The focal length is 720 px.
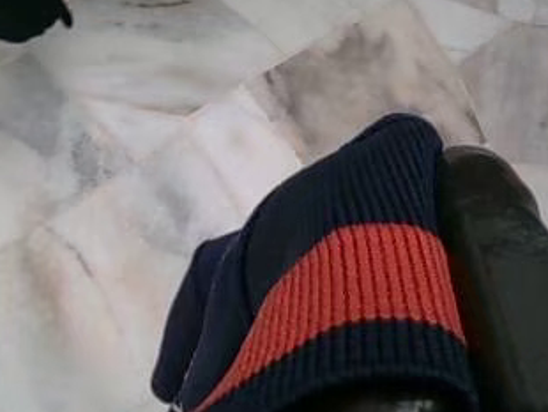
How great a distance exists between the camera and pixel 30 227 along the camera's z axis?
93.0 cm

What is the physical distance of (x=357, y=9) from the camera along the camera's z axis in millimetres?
1219

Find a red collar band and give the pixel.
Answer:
(340, 283)

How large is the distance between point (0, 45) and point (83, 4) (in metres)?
0.150

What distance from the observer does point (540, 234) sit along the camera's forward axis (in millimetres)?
70

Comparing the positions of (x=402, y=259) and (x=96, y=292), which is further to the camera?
(x=96, y=292)

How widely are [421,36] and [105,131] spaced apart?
1.821 ft

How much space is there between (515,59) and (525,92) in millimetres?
73

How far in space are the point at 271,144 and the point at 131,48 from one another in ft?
0.900

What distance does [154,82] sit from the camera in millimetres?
1080

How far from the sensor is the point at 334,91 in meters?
1.112

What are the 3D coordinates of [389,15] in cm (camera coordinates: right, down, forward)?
(20.1, -32.8, 122.1)

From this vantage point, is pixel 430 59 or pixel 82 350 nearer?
pixel 82 350

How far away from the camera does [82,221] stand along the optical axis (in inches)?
37.12

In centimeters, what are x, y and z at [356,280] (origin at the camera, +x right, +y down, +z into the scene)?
(0.8, 0.7, 6.7)

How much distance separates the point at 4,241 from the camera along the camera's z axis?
3.004ft

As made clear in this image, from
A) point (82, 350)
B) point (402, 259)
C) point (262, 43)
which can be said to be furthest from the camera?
point (262, 43)

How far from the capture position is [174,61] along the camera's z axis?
110.6 centimetres
